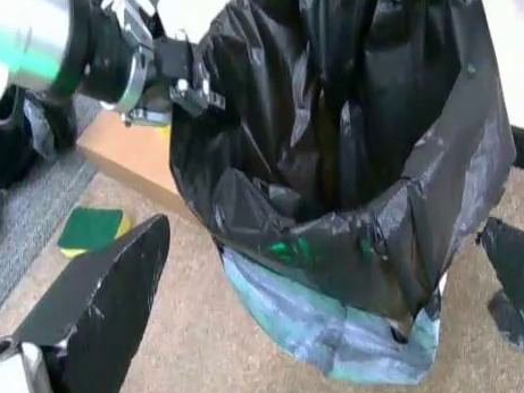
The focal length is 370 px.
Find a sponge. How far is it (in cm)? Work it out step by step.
Location: (92, 228)
Edges: (60, 236), (127, 216)
Span in pixels = sqrt((127 - 60)^2 + (236 - 216)^2) = 70 px
Real span ≈ 11.9 cm
Distance = focal length * real span / span in pixels = 370 * 11.9 / 70 = 62.9 cm
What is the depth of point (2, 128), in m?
0.672
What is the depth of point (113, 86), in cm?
27.6
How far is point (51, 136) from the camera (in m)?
0.707
